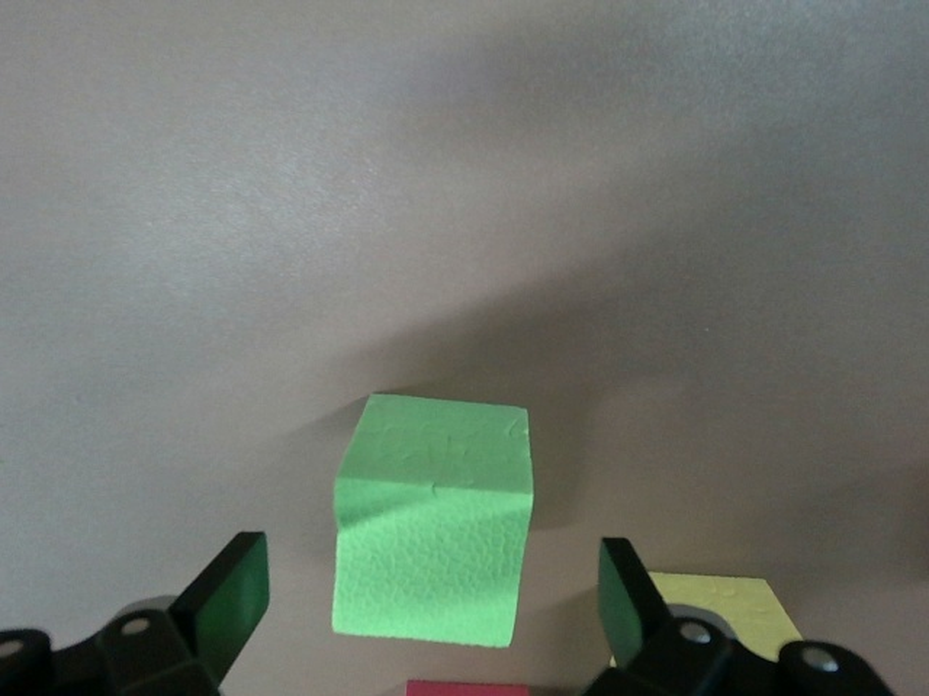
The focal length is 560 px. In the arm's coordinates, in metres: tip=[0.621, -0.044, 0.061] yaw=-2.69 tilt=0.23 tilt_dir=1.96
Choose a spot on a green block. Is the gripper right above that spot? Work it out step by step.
Green block: at (433, 519)
Going straight down, the gripper lands at: (435, 550)
Error right in the image ≈ 0.000 m
Error up in the image ≈ 0.011 m
Image right, in the arm's axes = (cos(yaw), sin(yaw)) = (cos(-2.69), sin(-2.69)) = (-0.900, -0.436)
Image up, in the arm's axes = (-sin(yaw), cos(yaw)) = (0.436, -0.900)
Move = error right × image right + error up × image up = 0.000 × (-0.900, -0.436) + 0.011 × (0.436, -0.900) = (0.005, -0.010) m
New position = tip + move = (0.621, -0.044) + (0.005, -0.010) = (0.626, -0.054) m
Length of the move = √(0.005² + (-0.010)²) = 0.011 m
Lined up (within 0.02 m)? 0.011 < 0.02, so yes
